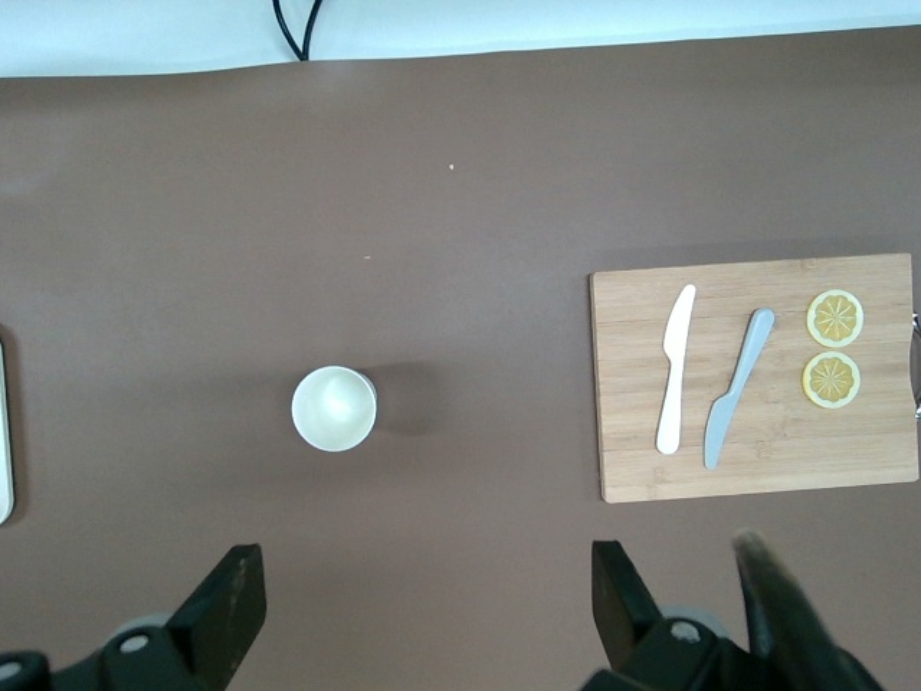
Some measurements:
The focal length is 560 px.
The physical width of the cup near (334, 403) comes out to 8.0 centimetres.
